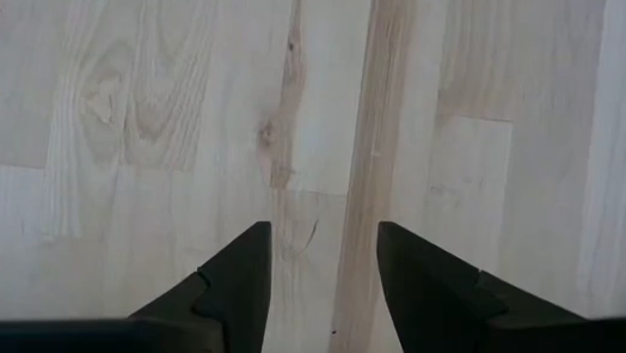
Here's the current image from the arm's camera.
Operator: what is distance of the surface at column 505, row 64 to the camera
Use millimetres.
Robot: Around 238 millimetres.
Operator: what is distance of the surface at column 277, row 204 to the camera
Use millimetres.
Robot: Around 232 millimetres.
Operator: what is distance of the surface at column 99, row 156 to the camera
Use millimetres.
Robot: Around 229 millimetres.
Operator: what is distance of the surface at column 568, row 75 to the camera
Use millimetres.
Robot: Around 239 millimetres.
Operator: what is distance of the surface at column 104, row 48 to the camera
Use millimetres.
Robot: Around 230 millimetres.
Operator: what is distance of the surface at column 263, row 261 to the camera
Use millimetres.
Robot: Around 88 millimetres.
